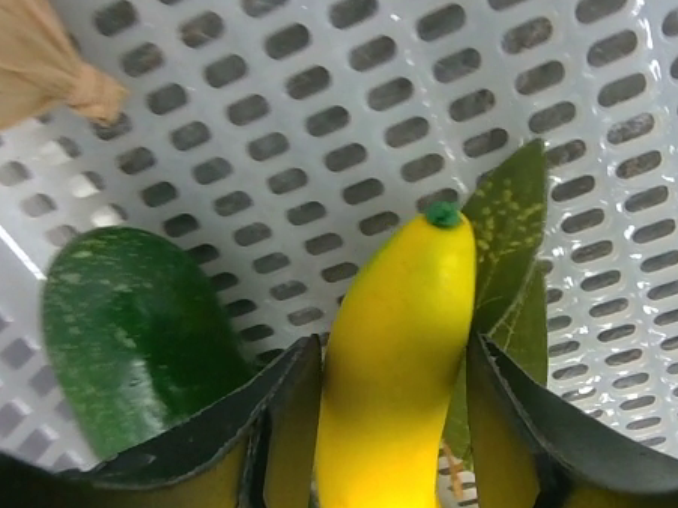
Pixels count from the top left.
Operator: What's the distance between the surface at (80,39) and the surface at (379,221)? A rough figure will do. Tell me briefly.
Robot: About 0.08m.
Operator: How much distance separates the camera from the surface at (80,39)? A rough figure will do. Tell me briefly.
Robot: Roughly 0.13m.
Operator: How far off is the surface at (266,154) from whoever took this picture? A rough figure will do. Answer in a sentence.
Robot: That's 0.14m.
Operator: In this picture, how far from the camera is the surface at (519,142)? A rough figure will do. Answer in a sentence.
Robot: The depth is 0.14m.
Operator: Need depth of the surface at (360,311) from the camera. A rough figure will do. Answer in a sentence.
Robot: The surface at (360,311) sits about 0.14m away.
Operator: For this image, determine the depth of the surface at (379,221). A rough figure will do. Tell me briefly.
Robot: 0.15m, roughly.
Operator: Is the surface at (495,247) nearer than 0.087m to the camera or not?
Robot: No.
